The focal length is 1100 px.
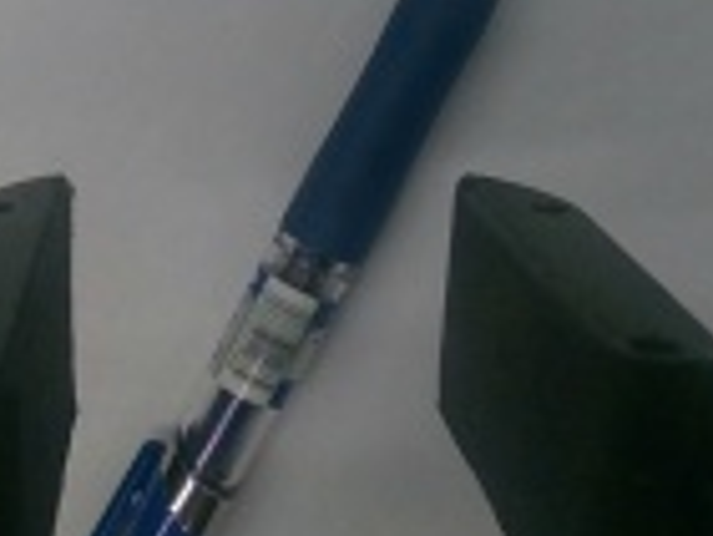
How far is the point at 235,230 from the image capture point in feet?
0.490

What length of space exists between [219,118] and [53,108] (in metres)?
0.025

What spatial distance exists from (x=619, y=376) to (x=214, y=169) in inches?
3.44

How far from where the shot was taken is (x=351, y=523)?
0.154m

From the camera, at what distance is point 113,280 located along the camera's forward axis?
15.3 centimetres

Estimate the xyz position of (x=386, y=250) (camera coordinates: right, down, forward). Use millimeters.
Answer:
(3, -2, 147)

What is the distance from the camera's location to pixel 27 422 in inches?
3.04

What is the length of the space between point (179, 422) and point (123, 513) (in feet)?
0.048

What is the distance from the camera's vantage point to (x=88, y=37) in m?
0.148

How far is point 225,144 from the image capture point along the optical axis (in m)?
0.148

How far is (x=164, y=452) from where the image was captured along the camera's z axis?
6.03 inches

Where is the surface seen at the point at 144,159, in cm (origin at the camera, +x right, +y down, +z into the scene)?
(-2.9, -1.5, 14.9)

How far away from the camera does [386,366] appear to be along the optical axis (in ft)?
0.490

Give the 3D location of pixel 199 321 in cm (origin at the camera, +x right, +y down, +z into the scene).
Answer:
(-2.2, 0.7, 15.2)

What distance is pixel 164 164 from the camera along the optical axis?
0.149m

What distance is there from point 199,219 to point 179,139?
0.038 ft

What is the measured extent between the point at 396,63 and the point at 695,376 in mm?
72

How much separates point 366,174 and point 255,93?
0.021 m
